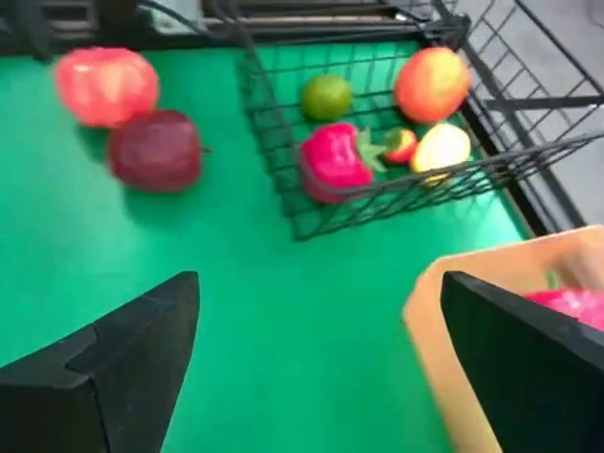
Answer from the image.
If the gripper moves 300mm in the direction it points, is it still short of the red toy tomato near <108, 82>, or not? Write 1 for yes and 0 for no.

0

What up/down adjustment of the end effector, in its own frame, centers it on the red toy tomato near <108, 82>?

47mm up

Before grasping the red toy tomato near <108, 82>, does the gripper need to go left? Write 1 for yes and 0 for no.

1

